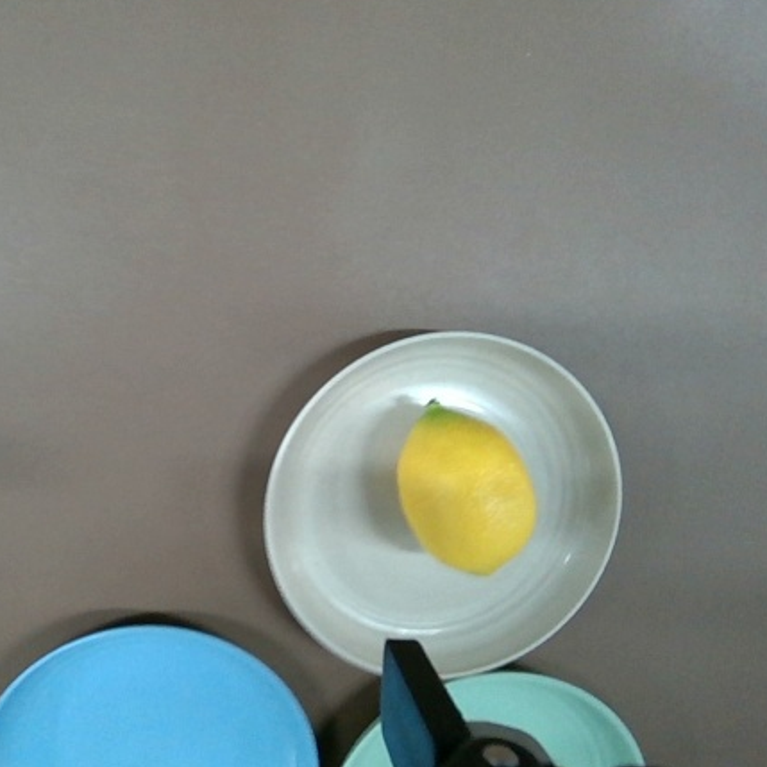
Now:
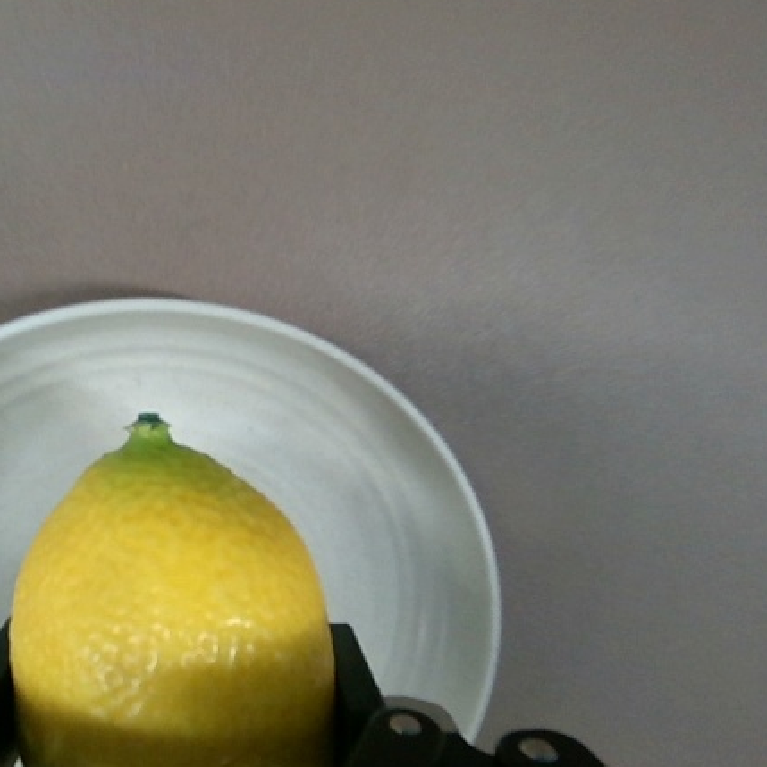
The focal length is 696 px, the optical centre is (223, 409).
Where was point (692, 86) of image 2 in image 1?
[670, 171]
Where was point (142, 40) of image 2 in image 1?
[391, 213]
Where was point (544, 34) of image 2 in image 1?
[586, 165]
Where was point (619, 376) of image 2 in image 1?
[661, 326]
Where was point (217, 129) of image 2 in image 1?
[431, 246]
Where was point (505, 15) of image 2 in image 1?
[564, 160]
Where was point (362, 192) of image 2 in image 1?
[506, 260]
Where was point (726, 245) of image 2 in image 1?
[708, 246]
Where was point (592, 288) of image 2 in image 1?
[636, 283]
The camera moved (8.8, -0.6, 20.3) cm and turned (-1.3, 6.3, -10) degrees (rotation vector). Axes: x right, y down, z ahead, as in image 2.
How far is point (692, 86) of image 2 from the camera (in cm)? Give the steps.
In image 1: (670, 171)
Lens distortion: small
With the camera's turn undone = (670, 171) rotated by (1.3, -6.3, 10) degrees = (604, 240)
Shift in y = 240 - 86 = 154 px
Pixels from centre = 240 - 409 = -169 px
Depth = (focal length * move down - pixels from centre * move ahead) / shift = (696 * (-0.6) - (-169) * 20.3) / 154 = (-417.6 - (-3430.7)) / 154 = 3013.1 / 154 = 19.6 cm
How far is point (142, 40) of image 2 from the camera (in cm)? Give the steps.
In image 1: (391, 213)
Lens distortion: small
With the camera's turn undone = (391, 213) rotated by (1.3, -6.3, 10) degrees = (345, 226)
Shift in x = 345 - 142 = 203 px
Pixels from centre = 345 - 223 = 122 px
Depth = (focal length * move right - pixels from centre * move ahead) / shift = (696 * 8.8 - 122 * 20.3) / 203 = (6124.8 - 2476.6) / 203 = 3648.2 / 203 = 18.0 cm
